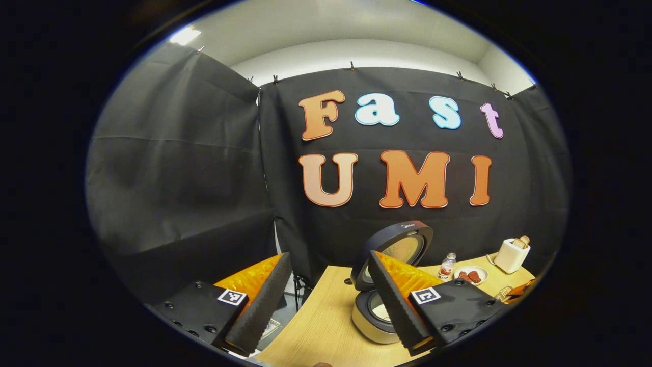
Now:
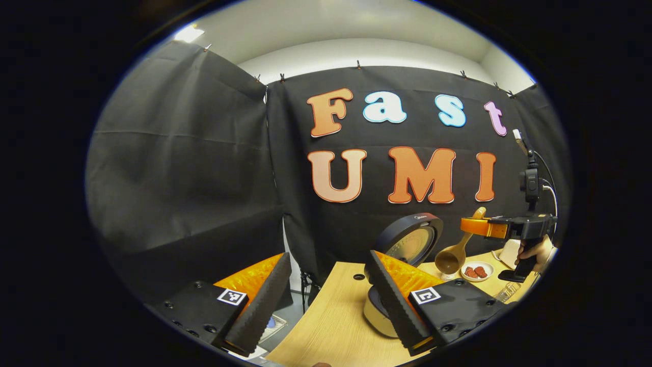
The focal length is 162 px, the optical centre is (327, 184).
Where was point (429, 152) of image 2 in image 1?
[422, 155]
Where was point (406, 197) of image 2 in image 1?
[398, 201]
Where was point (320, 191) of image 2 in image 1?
[311, 195]
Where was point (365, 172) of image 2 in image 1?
[357, 176]
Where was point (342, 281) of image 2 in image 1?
[332, 285]
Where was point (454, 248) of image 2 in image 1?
moved
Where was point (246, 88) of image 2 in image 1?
[239, 90]
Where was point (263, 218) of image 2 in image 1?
[254, 222]
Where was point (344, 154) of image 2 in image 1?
[335, 157]
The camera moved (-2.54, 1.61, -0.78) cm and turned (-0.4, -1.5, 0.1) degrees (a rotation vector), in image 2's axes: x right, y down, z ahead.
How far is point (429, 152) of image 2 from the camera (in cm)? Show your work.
In image 1: (422, 155)
Lens distortion: too large to triangulate
Depth ≈ 67.6 cm
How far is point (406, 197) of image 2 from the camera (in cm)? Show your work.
In image 1: (398, 201)
Lens distortion: too large to triangulate
Depth ≈ 72.2 cm
